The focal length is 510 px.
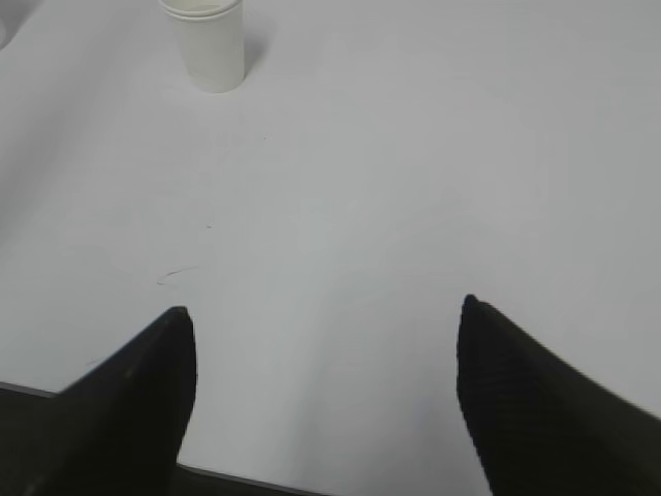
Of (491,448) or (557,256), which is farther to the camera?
(557,256)

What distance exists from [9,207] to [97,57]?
19.0 cm

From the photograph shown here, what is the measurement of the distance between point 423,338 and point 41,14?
524mm

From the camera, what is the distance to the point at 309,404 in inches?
12.18

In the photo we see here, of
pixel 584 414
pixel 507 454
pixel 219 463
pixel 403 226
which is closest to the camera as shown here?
pixel 584 414

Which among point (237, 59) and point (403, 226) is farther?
point (237, 59)

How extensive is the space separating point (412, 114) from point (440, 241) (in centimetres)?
14.2

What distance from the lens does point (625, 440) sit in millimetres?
68

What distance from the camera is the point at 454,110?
0.468m

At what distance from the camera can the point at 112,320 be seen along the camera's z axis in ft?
1.115

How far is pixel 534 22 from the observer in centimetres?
55.4

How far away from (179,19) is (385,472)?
36.9 centimetres

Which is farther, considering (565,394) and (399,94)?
(399,94)

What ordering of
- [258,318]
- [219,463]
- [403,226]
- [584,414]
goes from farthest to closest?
1. [403,226]
2. [258,318]
3. [219,463]
4. [584,414]

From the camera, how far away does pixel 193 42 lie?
437mm

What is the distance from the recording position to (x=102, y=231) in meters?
0.382

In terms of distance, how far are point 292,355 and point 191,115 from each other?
0.816 feet

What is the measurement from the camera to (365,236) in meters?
0.383

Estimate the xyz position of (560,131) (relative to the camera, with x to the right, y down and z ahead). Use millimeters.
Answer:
(202, -87, 453)

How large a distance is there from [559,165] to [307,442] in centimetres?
30.2

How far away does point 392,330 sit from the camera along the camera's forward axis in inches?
13.33

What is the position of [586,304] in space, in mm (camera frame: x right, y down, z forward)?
(175, 52, 352)

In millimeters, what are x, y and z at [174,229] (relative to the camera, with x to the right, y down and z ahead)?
(-120, 1, 384)
